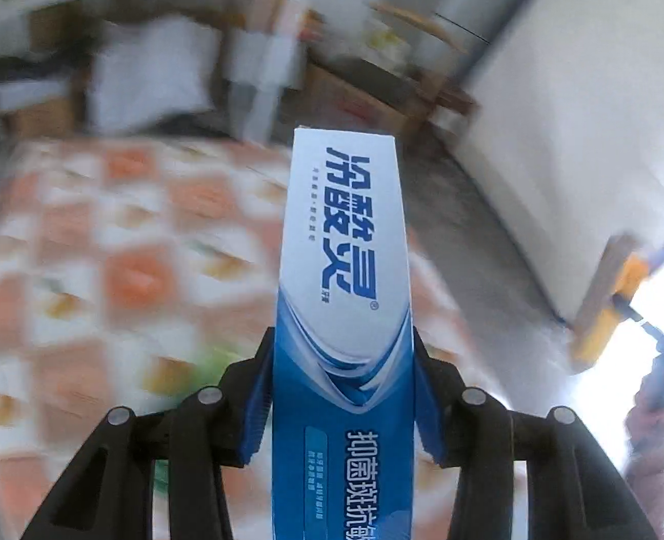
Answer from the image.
1. Work out how much farther the spot at x=80, y=305 lies from the camera than the toothpaste box at pixel x=344, y=326 does. A rough figure will do. Write numbers in words.
six inches
2. which one is more distant the spot at x=381, y=90 or the spot at x=124, y=334
the spot at x=381, y=90
3. Estimate depth: the spot at x=300, y=329. A rough figure will do. Write numbers in words.
four inches
4. Which of the two, the spot at x=321, y=257 or the tiled table at pixel x=95, y=274, is further from the camera?
the tiled table at pixel x=95, y=274
